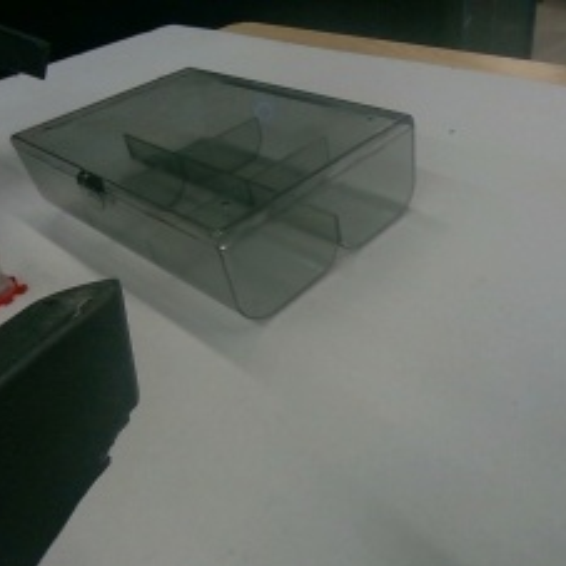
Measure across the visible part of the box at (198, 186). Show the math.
True span ≈ 20.3 cm
Endpoints: (16, 147), (386, 228)
Span in pixels = √((386 − 16)² + (228 − 147)²) = 379 px
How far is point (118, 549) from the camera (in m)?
0.161
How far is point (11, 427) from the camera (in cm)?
6.2
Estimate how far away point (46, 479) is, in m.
0.068
